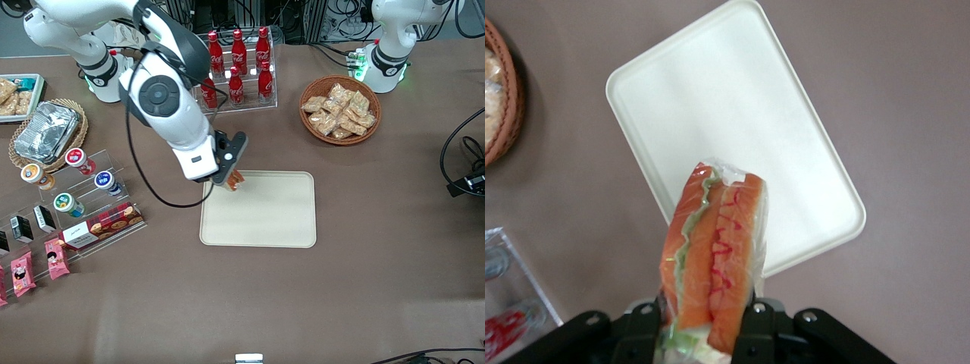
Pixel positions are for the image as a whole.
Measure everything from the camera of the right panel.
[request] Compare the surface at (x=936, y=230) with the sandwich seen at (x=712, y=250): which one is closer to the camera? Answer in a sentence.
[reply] Of the surface at (x=936, y=230) and the sandwich seen at (x=712, y=250), the shallower in depth is the sandwich seen at (x=712, y=250).
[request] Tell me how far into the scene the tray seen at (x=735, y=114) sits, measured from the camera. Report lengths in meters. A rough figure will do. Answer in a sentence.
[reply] The z-distance from the camera to the tray seen at (x=735, y=114) is 0.43 meters.
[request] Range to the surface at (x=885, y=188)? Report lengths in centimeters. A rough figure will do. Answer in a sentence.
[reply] Measured from the camera, the surface at (x=885, y=188) is 41 centimeters away.
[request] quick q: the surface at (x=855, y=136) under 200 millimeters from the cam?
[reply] Nope
